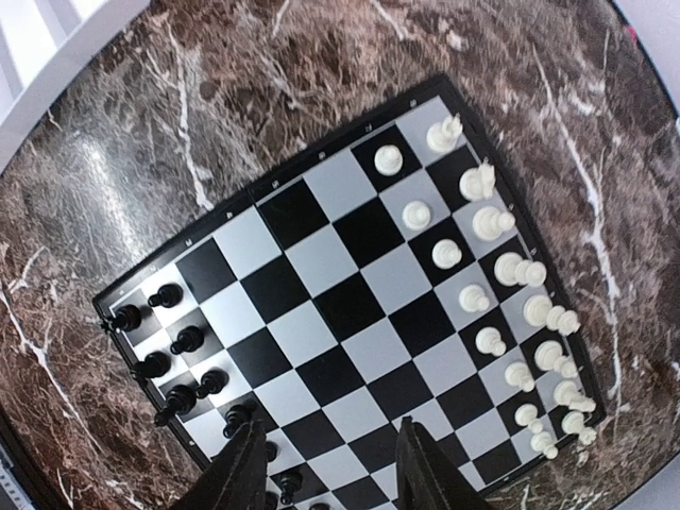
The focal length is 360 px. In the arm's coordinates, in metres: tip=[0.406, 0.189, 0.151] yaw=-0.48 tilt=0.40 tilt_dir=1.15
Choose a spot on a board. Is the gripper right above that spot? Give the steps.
Board: pixel (322, 303)
Going straight down, the gripper lands at: (337, 334)
Error right in the image ≈ -0.008 m
Error up in the image ≈ 0.018 m
Image right, in the arm's axes = (cos(yaw), sin(yaw)) = (cos(-0.48), sin(-0.48)) = (0.887, -0.462)
Image up, in the arm's axes = (-sin(yaw), cos(yaw)) = (0.462, 0.887)
Move = error right × image right + error up × image up = -0.008 × (0.887, -0.462) + 0.018 × (0.462, 0.887) = (0.001, 0.020) m
Target = tip + move = (0.406, 0.189) + (0.001, 0.020) = (0.407, 0.209) m
Distance to move = √(0.001² + 0.020²) = 0.02002 m
Lined up (within 0.02 m)? 0.02002 ≥ 0.02, so no
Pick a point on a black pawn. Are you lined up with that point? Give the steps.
Black pawn: pixel (168, 296)
Going straight down, the gripper lands at: (337, 334)
Error right in the image ≈ -0.104 m
Error up in the image ≈ 0.022 m
Image right, in the arm's axes = (cos(yaw), sin(yaw)) = (cos(-0.48), sin(-0.48)) = (0.887, -0.462)
Image up, in the arm's axes = (-sin(yaw), cos(yaw)) = (0.462, 0.887)
Move = error right × image right + error up × image up = -0.104 × (0.887, -0.462) + 0.022 × (0.462, 0.887) = (-0.082, 0.068) m
Target = tip + move = (0.406, 0.189) + (-0.082, 0.068) = (0.324, 0.257) m
Distance to move = √((-0.082)² + 0.068²) = 0.107 m
Lined up (within 0.02 m)? 0.107 ≥ 0.02, so no
